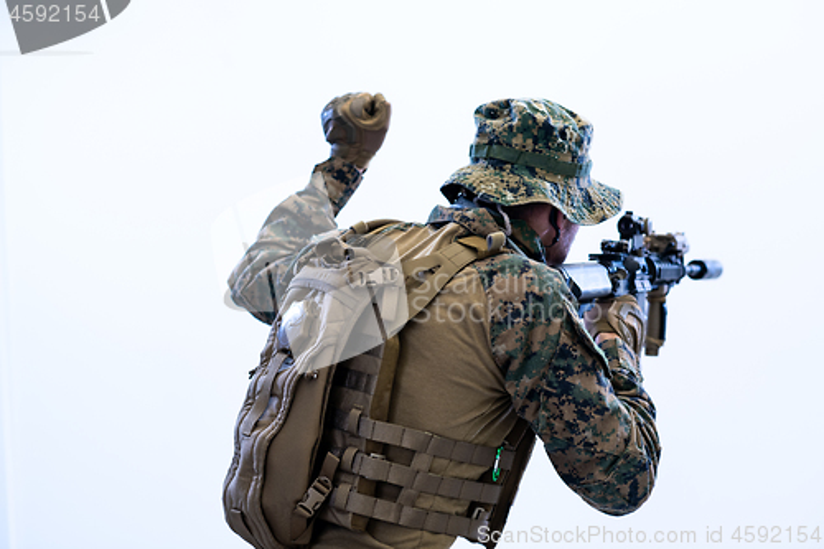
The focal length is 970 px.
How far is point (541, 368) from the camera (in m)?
1.35
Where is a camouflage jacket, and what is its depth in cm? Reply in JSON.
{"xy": [519, 345], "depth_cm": 134.7}
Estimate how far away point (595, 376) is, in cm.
136.8
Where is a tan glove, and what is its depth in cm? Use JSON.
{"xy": [356, 126], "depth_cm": 159.4}
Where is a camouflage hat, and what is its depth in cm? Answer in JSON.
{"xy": [534, 160], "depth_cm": 150.4}
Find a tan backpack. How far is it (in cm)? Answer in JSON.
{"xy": [348, 404], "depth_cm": 139.6}
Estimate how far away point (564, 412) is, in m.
1.35
